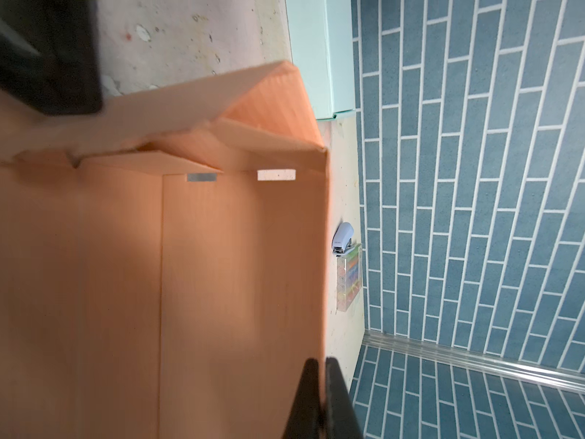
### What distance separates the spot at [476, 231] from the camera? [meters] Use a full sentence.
The range from the camera to the spot at [476, 231] is 0.544 m.

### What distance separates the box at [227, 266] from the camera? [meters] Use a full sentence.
The range from the camera to the box at [227, 266] is 0.135 m.

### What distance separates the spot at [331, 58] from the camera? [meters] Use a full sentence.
The range from the camera to the spot at [331, 58] is 0.269 m.

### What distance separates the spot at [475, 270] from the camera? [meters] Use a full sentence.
The range from the camera to the spot at [475, 270] is 0.579 m.

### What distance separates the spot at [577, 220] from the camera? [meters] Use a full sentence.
The range from the camera to the spot at [577, 220] is 0.449 m.

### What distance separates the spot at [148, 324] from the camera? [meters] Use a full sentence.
The range from the camera to the spot at [148, 324] is 0.144 m.

